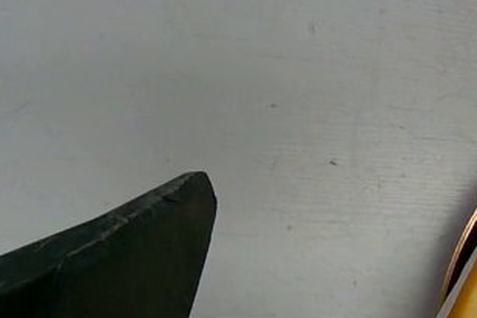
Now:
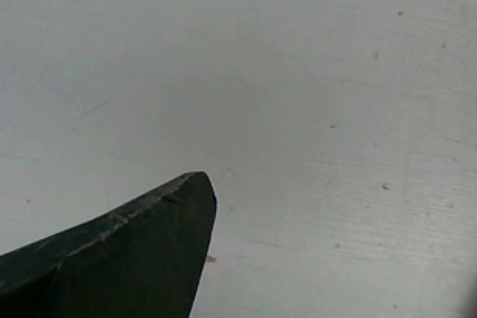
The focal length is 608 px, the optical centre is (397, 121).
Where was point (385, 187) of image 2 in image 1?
[333, 163]
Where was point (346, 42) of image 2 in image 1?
[280, 16]
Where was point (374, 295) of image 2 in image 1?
[331, 274]
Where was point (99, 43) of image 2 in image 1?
[14, 40]
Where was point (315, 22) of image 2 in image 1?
out of view
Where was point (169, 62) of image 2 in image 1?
[92, 53]
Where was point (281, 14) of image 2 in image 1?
out of view
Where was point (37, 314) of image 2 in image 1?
on the gripper
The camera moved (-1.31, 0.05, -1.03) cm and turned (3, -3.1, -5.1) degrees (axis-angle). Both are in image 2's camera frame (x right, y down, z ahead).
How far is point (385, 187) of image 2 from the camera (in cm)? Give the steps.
Same point in image 1: (333, 163)
Lens distortion: small
Corrected for the turn = (333, 163) rotated by (-3, 3.1, 5.1) degrees = (361, 190)
Disparity in x = 361 - 385 = -24 px
Pixels from centre = 361 - 397 = -36 px
Depth = (focal length * move right - pixels from centre * move ahead) / disparity = (608 * (-1.31) - (-36) * (-1.03)) / (-24) = (-796.48 - 37.08) / (-24) = -833.56 / (-24) = 34.7 cm
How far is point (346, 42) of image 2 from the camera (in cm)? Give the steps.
Same point in image 1: (280, 16)
Lens distortion: small
Corrected for the turn = (280, 16) rotated by (-3, 3.1, 5.1) degrees = (323, 41)
Disparity in x = 323 - 346 = -23 px
Pixels from centre = 323 - 397 = -74 px
Depth = (focal length * move right - pixels from centre * move ahead) / disparity = (608 * (-1.31) - (-74) * (-1.03)) / (-23) = (-796.48 - 76.22) / (-23) = -872.7 / (-23) = 37.9 cm
